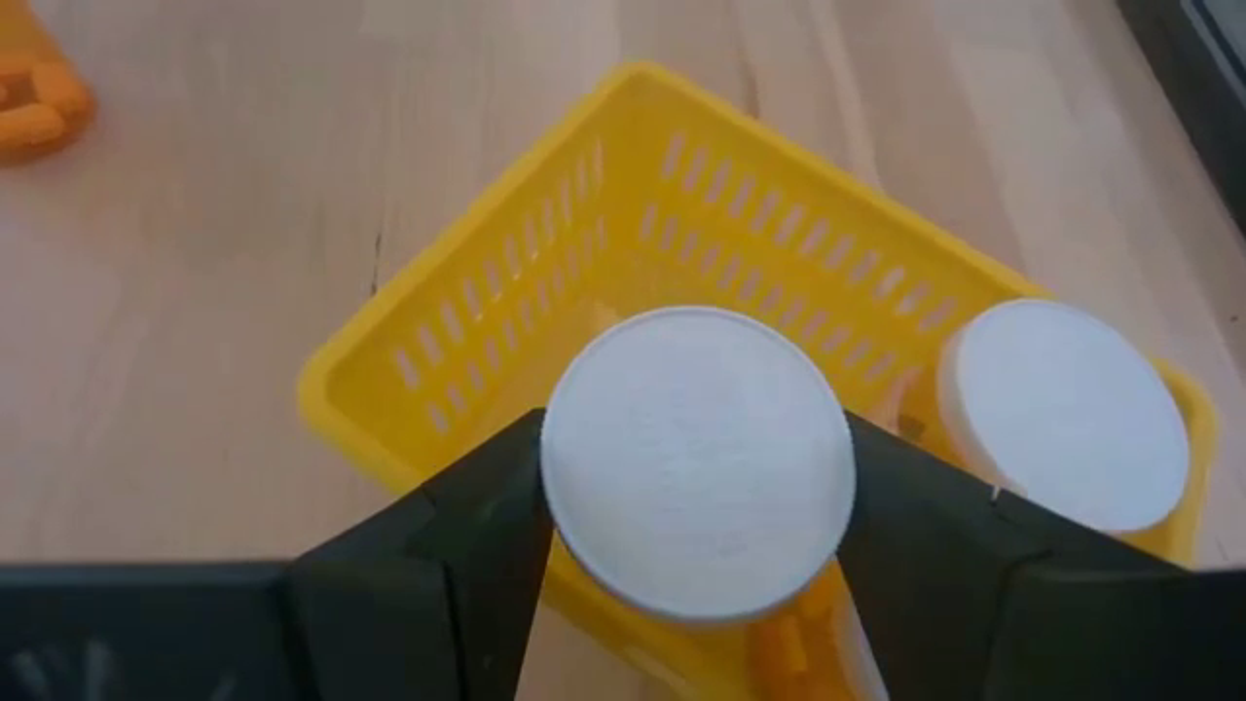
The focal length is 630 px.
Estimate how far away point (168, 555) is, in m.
0.139
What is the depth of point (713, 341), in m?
0.094
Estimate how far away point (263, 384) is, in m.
0.159
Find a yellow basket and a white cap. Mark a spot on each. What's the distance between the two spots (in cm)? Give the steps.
Yellow basket: pixel (664, 207), depth ≈ 17.3 cm
White cap: pixel (697, 474), depth ≈ 8.4 cm
Gap in the image plane ≈ 5.6 cm
Depth gap = 17.3 - 8.4 = 8.9 cm
Distance = √(gap in the image plane² + depth gap²) = √(5.6² + 8.9²) = 10.5 cm
